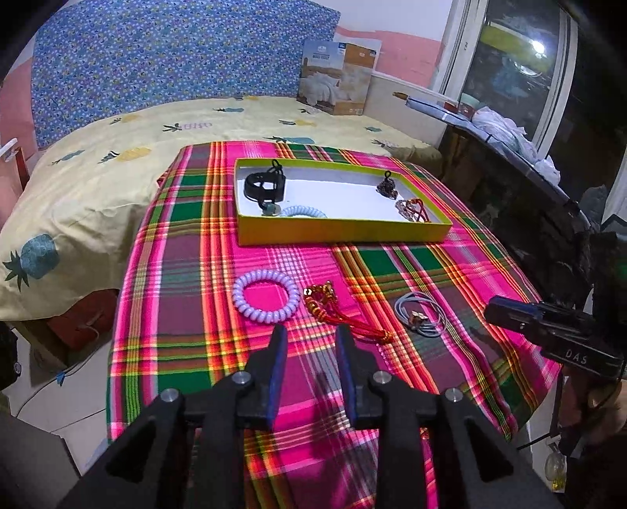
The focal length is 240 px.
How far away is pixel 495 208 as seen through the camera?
1088 millimetres

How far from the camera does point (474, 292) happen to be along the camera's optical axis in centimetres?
25.1

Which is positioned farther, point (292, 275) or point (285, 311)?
point (292, 275)

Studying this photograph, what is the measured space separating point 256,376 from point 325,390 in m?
0.085

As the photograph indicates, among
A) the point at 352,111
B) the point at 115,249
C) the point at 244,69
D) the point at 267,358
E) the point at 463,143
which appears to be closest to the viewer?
the point at 267,358

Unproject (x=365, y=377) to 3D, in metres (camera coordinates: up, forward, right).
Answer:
(-0.039, 0.078, 0.020)

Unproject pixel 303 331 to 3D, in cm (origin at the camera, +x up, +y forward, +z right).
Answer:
(-4.7, 17.6, -0.5)

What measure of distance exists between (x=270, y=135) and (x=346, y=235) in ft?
2.174

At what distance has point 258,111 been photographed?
3.343 feet

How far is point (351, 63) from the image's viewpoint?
1.033m

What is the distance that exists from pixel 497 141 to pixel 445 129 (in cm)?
79.5

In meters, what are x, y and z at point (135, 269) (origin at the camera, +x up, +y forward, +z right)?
(-0.001, 0.175, -0.156)

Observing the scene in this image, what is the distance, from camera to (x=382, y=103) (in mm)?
1277

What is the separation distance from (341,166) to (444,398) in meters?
0.351

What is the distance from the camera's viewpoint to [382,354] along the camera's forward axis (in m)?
0.173

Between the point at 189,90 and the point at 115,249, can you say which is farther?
the point at 189,90

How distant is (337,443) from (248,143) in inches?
19.13

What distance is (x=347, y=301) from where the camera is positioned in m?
0.205

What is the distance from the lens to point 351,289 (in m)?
0.214

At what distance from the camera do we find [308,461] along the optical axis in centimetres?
10.9

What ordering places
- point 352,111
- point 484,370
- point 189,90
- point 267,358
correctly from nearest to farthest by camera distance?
point 267,358 < point 484,370 < point 189,90 < point 352,111

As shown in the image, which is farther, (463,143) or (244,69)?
(244,69)

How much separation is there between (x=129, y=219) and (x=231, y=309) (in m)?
0.378
